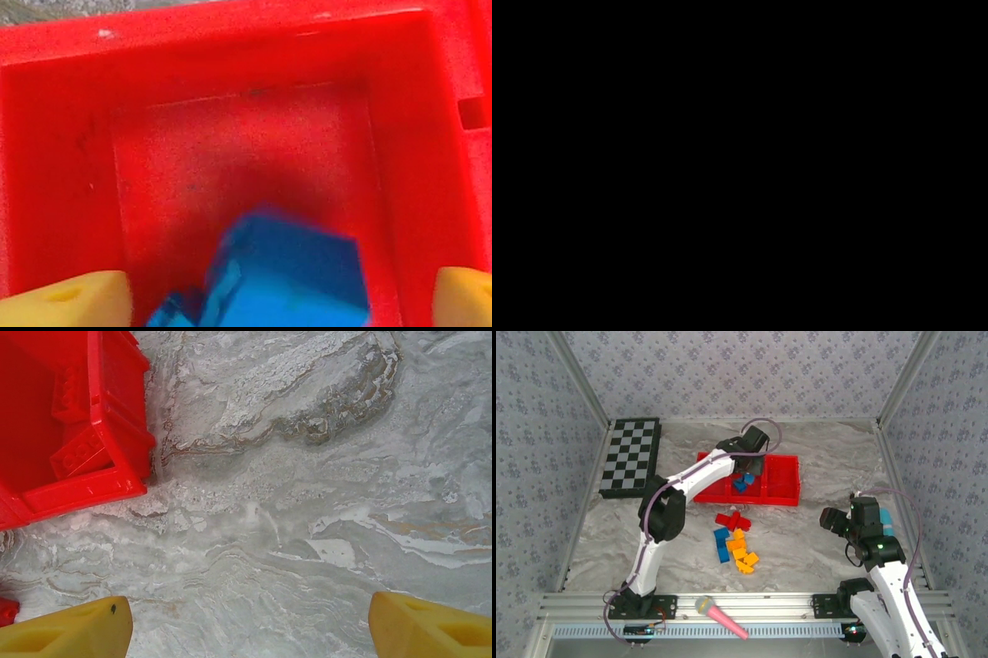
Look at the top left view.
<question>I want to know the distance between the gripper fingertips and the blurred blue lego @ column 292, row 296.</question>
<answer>4 cm</answer>
